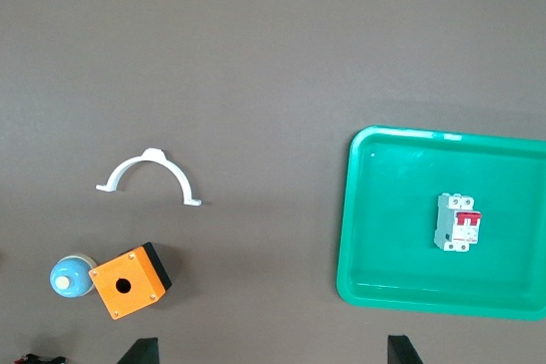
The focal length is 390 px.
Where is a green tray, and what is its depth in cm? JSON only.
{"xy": [522, 183], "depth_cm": 57.4}
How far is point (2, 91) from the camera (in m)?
0.56
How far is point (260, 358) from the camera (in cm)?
61.0
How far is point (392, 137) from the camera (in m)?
0.55
